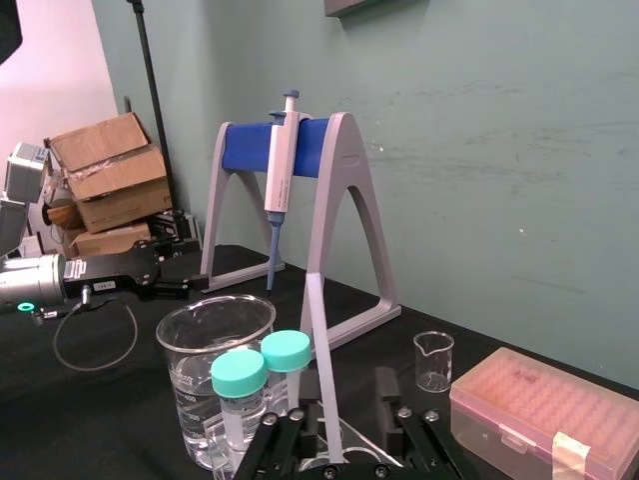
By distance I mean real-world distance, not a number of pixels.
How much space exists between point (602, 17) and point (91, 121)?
8.100 feet

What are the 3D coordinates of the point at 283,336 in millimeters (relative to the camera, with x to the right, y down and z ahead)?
(-28, 63, 275)

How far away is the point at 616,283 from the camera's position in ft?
1.926

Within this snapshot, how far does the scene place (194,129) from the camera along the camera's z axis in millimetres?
1544

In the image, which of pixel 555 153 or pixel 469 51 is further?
pixel 469 51

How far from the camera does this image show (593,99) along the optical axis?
1.810 ft

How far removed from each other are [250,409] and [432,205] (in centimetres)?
64.2

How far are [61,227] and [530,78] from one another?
2.089 metres

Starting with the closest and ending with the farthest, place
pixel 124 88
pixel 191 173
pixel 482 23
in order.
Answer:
pixel 482 23
pixel 191 173
pixel 124 88

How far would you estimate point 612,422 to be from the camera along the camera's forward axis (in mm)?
271

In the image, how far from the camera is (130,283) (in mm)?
433

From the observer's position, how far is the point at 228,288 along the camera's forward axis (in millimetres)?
674

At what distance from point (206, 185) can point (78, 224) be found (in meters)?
0.839

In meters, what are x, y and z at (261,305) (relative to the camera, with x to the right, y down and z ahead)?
(-0.054, 0.052, 0.345)

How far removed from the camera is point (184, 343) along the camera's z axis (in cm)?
33.6

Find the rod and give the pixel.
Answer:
[317,349]

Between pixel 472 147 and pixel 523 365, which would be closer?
pixel 523 365

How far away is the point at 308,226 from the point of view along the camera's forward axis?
111.7cm
